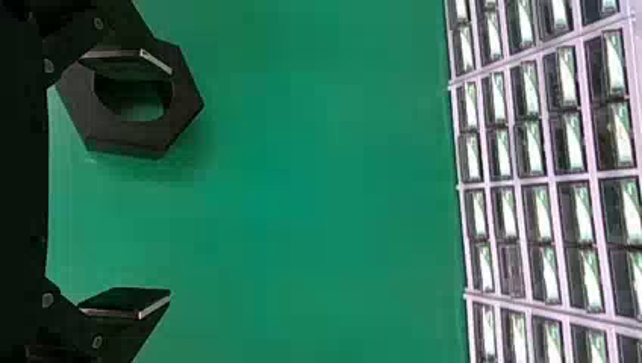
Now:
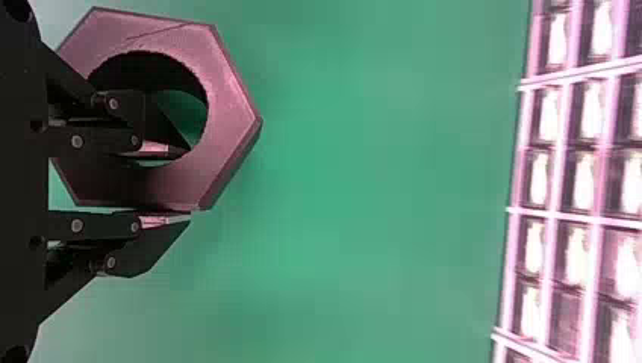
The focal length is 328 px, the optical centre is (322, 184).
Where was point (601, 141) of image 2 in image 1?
[509, 120]
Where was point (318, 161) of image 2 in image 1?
[285, 166]
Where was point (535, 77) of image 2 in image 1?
[456, 78]
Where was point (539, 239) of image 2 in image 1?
[480, 207]
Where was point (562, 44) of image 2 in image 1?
[469, 50]
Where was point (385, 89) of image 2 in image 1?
[330, 106]
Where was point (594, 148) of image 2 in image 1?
[507, 126]
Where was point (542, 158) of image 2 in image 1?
[472, 140]
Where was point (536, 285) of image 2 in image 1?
[487, 244]
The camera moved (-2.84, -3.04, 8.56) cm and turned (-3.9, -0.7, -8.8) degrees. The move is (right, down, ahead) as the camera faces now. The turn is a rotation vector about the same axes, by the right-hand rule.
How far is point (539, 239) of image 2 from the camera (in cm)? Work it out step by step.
Same point in image 1: (480, 207)
Lens distortion: small
Corrected for the turn = (480, 207) rotated by (3.9, 0.7, 8.8) degrees = (480, 209)
Parallax in x = 480 - 539 = -59 px
Pixels from centre = 480 - 322 = 158 px
Depth = (focal length × move right - pixels from centre × move ahead) / parallax = (328 × (-2.84) - 158 × 8.56) / (-59) = (-931.52 - 1352.48) / (-59) = -2284 / (-59) = 38.7 cm
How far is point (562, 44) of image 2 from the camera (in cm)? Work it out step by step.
Same point in image 1: (469, 50)
Lens distortion: small
Corrected for the turn = (469, 50) rotated by (3.9, 0.7, 8.8) degrees = (499, 48)
Parallax in x = 499 - 562 = -63 px
Pixels from centre = 499 - 322 = 177 px
Depth = (focal length × move right - pixels from centre × move ahead) / parallax = (328 × (-2.84) - 177 × 8.56) / (-63) = (-931.52 - 1515.12) / (-63) = -2446.64 / (-63) = 38.8 cm
